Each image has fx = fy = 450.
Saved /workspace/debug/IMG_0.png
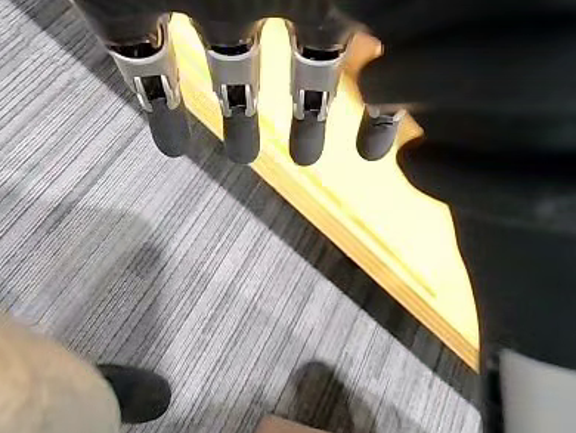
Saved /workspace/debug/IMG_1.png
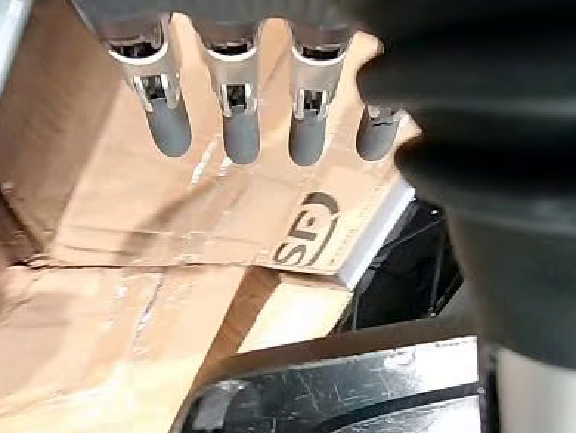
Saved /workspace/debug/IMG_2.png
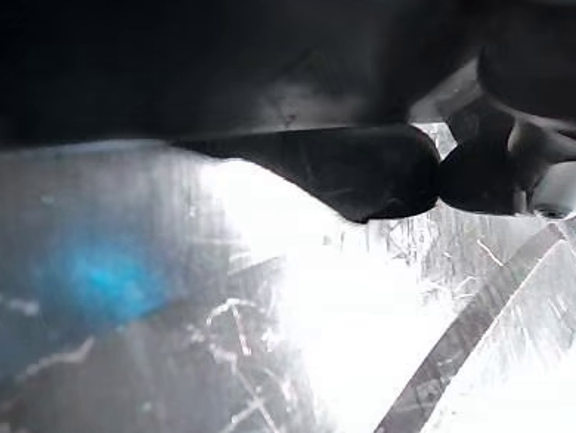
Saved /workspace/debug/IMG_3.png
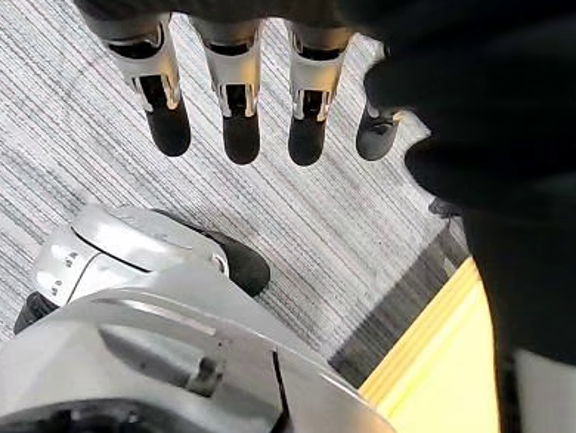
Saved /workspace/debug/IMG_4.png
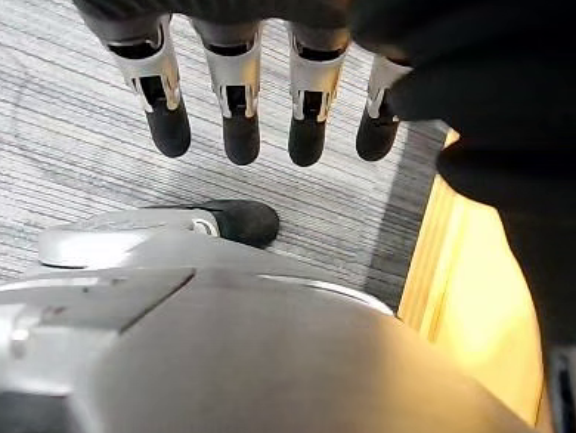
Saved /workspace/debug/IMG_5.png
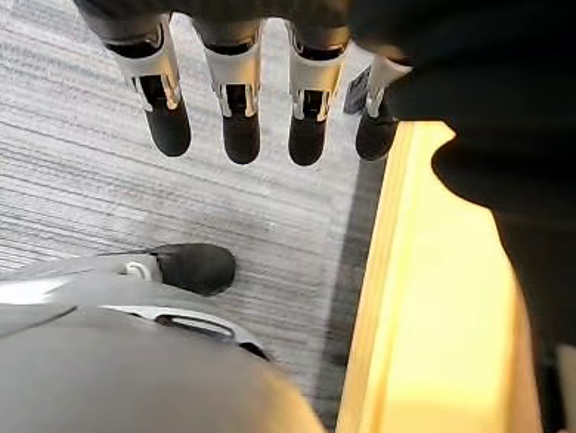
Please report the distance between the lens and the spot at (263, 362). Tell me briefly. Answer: The depth is 138 mm.
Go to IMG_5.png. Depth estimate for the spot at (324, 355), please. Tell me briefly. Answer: Somewhere near 623 mm.
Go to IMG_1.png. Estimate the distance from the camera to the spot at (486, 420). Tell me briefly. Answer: Roughly 79 mm from the viewpoint.
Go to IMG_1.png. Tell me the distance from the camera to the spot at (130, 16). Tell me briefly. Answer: Somewhere near 86 mm.
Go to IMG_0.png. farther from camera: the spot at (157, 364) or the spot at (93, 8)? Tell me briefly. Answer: That would be the spot at (157, 364).
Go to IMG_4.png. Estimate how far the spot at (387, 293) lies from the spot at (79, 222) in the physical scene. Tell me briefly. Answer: They're about 428 mm apart.
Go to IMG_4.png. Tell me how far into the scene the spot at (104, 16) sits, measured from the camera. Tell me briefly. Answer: Looks like 99 mm.
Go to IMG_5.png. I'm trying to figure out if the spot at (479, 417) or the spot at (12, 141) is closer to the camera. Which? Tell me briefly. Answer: The spot at (479, 417) is closest.
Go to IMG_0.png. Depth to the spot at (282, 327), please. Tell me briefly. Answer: Roughly 690 mm from the viewpoint.
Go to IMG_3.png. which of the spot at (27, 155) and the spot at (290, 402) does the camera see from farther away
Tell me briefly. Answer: The spot at (27, 155), by depth.
